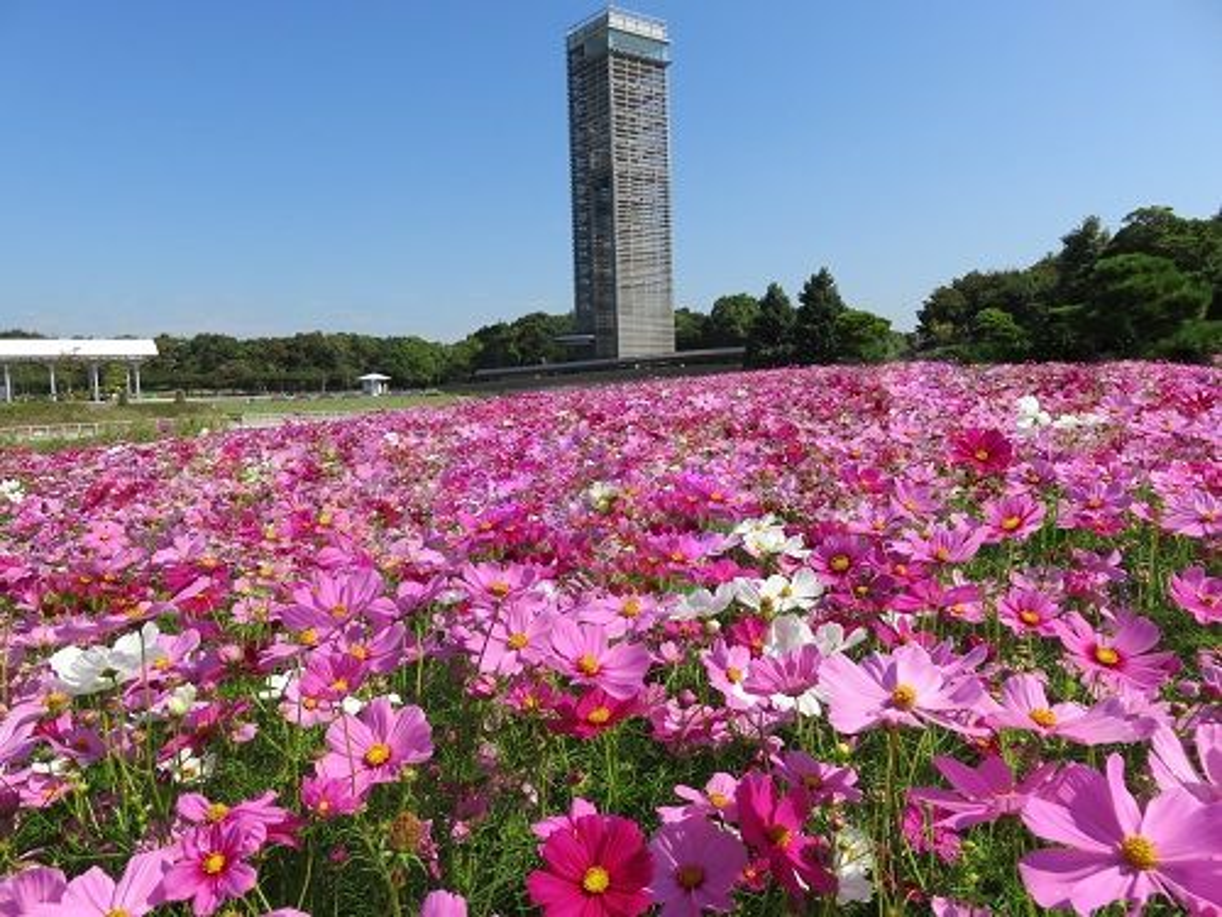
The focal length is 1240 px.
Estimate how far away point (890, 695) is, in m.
0.687
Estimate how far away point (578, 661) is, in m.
0.700
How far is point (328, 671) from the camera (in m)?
0.700
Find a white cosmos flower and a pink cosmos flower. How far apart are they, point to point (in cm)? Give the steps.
White cosmos flower: at (854, 866), depth ≈ 69.1 cm
Pink cosmos flower: at (900, 693), depth ≈ 68.6 cm
Offset in the image plane ≈ 10.0 cm
Depth offset = 69.1 - 68.6 = 0.5 cm
Total distance = √(offset in the image plane² + depth offset²) = √(10.0² + 0.5²) = 10.0 cm
